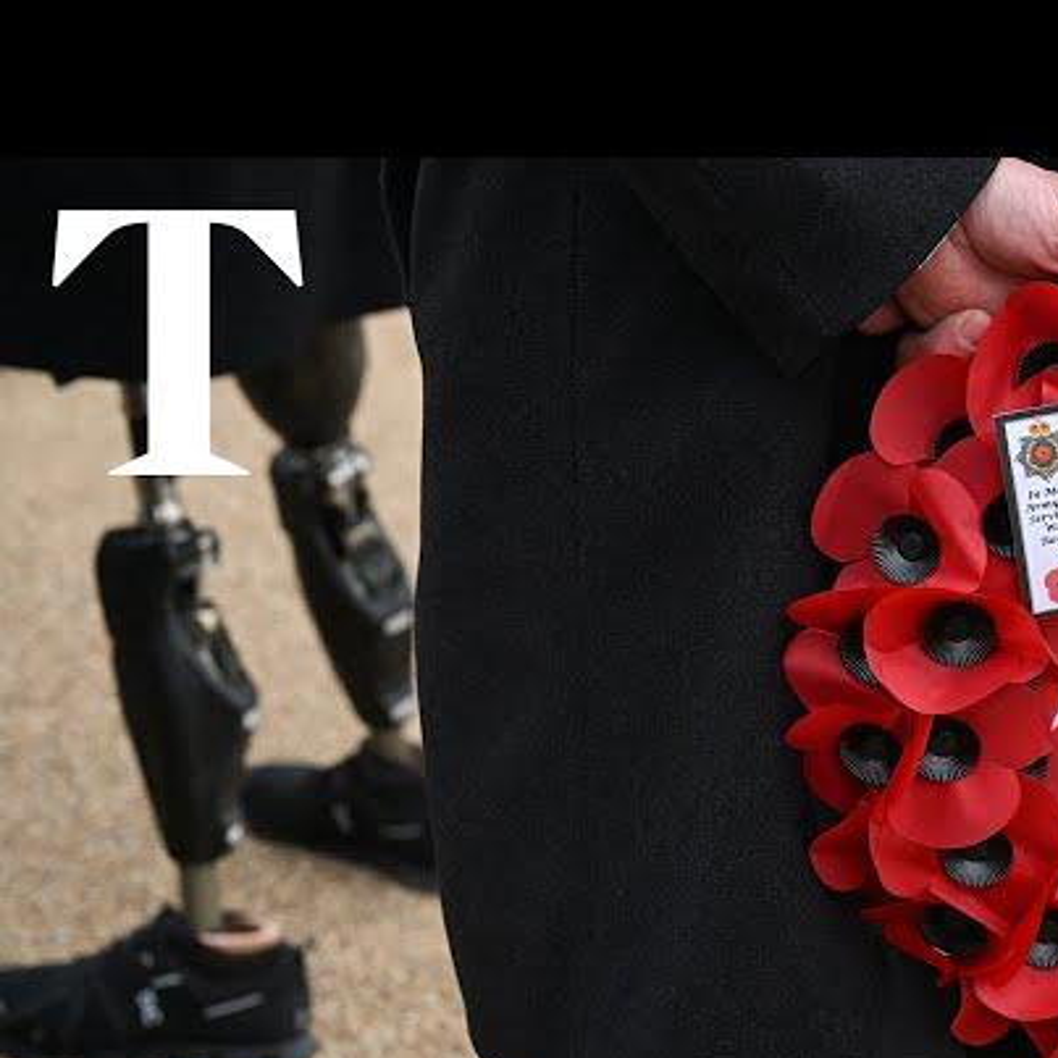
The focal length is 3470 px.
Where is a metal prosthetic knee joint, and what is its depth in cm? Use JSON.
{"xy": [350, 576], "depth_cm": 305.1}
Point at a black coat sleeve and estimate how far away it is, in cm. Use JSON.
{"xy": [804, 234], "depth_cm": 167.8}
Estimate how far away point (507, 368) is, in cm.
176.2
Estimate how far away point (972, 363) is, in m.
1.719
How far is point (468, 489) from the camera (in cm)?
179.1
